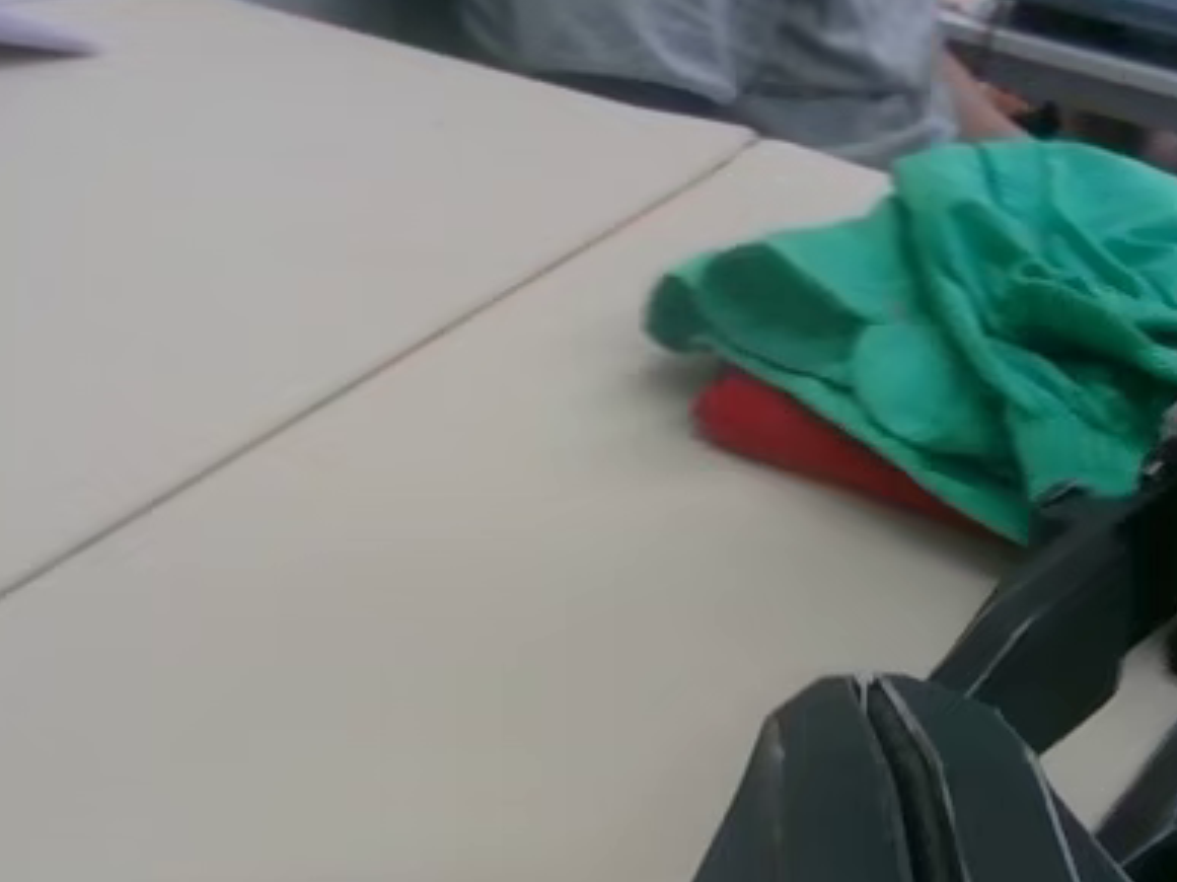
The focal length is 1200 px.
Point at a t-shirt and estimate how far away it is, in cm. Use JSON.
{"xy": [780, 7], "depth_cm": 81.7}
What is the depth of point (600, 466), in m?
0.329
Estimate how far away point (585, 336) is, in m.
0.395
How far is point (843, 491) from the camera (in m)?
0.339
